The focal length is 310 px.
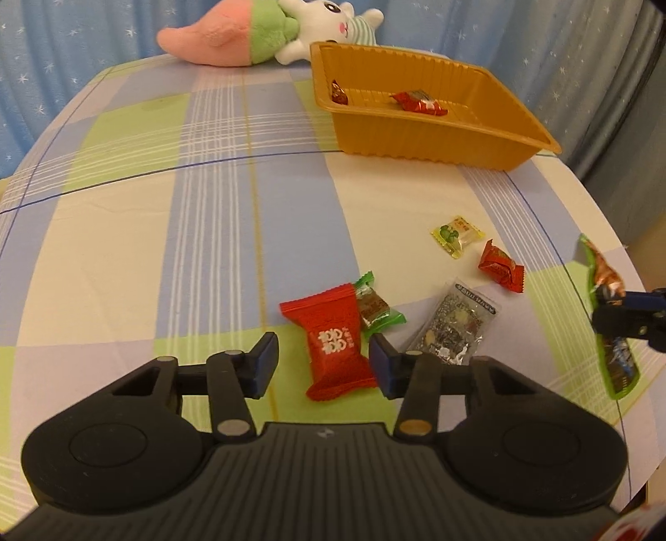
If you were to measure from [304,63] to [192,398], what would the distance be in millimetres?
501

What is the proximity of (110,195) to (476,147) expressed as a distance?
0.37 metres

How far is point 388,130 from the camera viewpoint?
261 millimetres

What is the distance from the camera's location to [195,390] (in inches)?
3.46

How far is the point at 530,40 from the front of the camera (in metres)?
0.55

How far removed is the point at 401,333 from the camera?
0.20 meters

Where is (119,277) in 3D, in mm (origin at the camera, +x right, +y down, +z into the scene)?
(-161, 10, 205)

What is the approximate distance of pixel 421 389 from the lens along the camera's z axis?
0.08 m

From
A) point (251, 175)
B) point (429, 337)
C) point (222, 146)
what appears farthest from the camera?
point (222, 146)

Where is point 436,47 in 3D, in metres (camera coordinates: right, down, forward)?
(0.274, -0.539, 0.600)

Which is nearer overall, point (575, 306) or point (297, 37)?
point (575, 306)

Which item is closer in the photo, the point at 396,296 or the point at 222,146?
the point at 396,296

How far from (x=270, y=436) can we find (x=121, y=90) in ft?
1.85

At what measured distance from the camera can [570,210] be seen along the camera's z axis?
1.001ft

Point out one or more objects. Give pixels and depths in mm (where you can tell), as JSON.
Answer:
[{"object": "small red candy", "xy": [502, 266], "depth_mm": 222}, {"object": "pink-green plush", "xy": [258, 31], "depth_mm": 347}, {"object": "clear mixed-nut packet", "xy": [456, 327]}, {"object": "orange tray", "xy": [416, 141], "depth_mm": 275}, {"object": "yellow candy", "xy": [456, 234], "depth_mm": 243}, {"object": "green-ended candy", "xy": [376, 310], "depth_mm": 196}]

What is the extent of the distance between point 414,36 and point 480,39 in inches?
10.15

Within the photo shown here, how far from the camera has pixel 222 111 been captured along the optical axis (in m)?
0.34

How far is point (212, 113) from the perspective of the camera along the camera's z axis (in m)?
0.33
